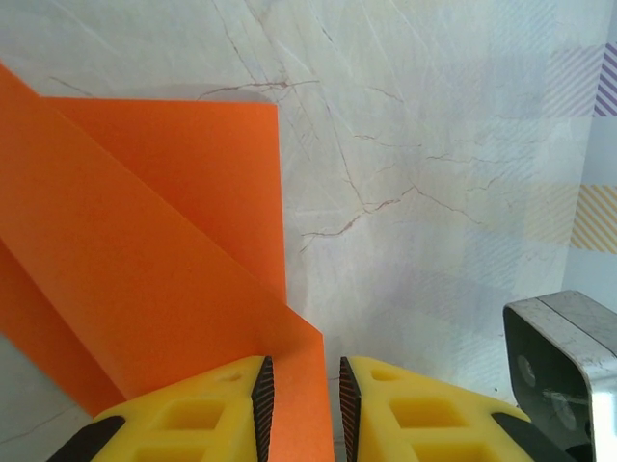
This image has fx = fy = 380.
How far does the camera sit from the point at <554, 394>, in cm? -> 10.9 cm
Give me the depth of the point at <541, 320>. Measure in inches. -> 4.4 in
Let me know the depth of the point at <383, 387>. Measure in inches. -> 2.8 in
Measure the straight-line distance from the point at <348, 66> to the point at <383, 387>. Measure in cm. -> 9.6 cm
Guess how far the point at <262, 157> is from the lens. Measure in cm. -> 9.6 cm
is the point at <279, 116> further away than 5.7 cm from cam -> Yes
